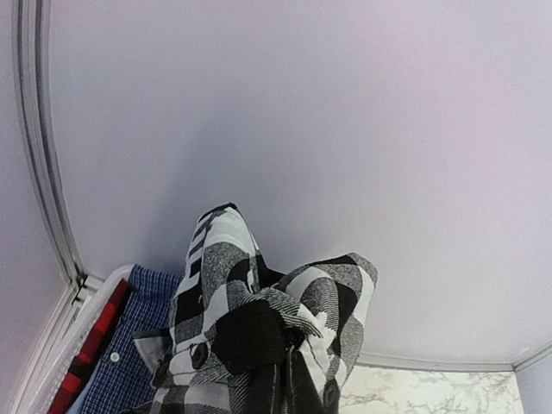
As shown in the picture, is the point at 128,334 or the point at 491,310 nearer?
the point at 128,334

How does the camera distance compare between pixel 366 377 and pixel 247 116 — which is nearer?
pixel 247 116

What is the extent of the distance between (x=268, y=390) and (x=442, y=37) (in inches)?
10.06

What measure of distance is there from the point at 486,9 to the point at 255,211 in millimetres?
301

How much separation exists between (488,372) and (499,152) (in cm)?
68.7

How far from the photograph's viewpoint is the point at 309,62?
8.32 inches

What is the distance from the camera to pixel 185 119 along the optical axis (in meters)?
0.25

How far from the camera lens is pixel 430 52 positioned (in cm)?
19.0

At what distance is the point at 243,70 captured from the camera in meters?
0.22

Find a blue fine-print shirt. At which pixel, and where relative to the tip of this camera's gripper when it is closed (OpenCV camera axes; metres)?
(130, 371), offset (-0.198, 0.154, 0.214)

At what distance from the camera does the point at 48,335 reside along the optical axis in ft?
1.16

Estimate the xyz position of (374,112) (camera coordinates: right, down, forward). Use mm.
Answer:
(80, -86, 232)

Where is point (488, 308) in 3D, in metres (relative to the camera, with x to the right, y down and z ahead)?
(0.368, 0.170, 0.408)

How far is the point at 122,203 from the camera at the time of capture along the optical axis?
1.079 ft

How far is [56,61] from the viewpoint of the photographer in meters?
0.21

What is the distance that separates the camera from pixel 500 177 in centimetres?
25.3

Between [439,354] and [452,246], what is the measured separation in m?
0.36

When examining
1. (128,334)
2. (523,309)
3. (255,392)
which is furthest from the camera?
(523,309)
